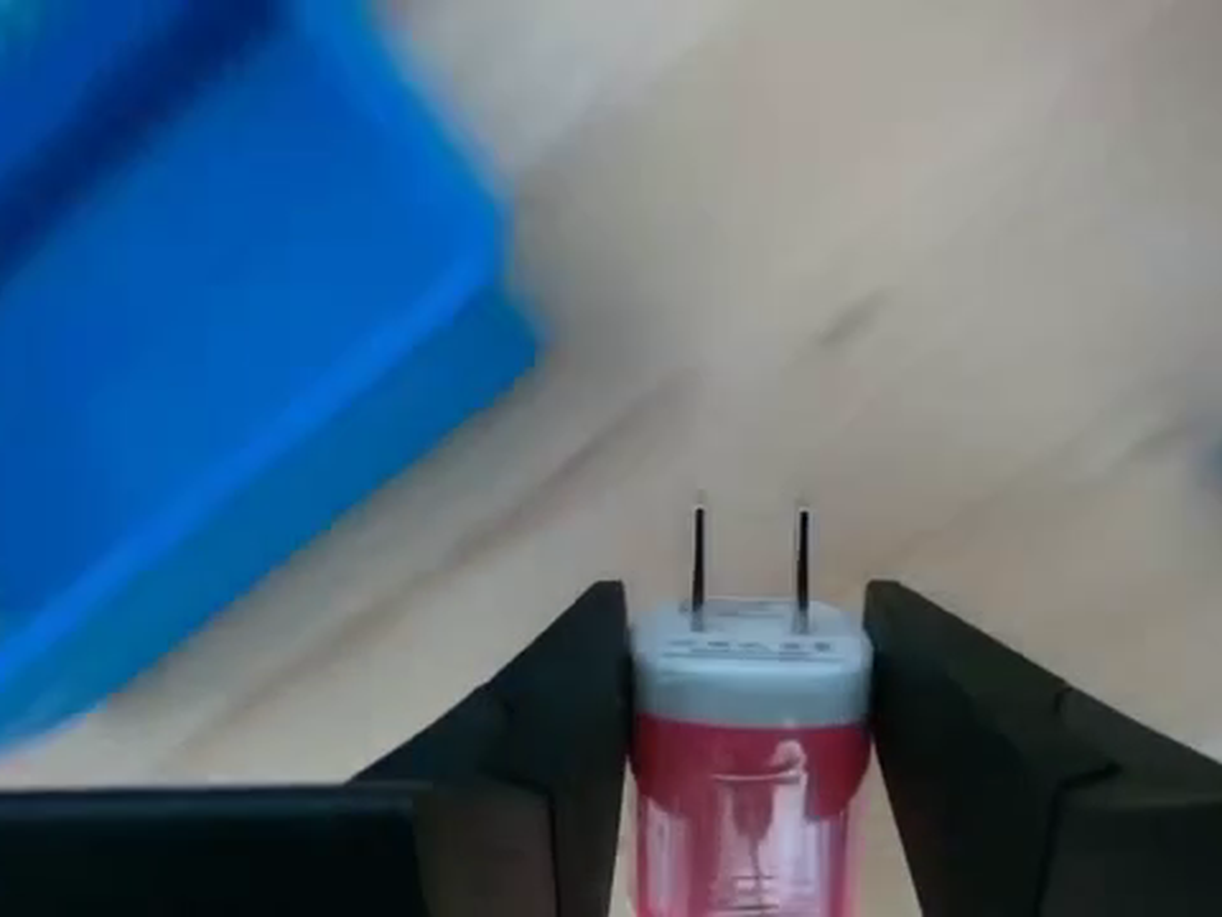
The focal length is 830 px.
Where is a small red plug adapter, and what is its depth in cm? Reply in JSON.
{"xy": [752, 762], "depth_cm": 8.8}
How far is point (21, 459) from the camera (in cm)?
17.4
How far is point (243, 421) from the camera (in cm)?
16.2
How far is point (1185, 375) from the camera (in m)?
0.126
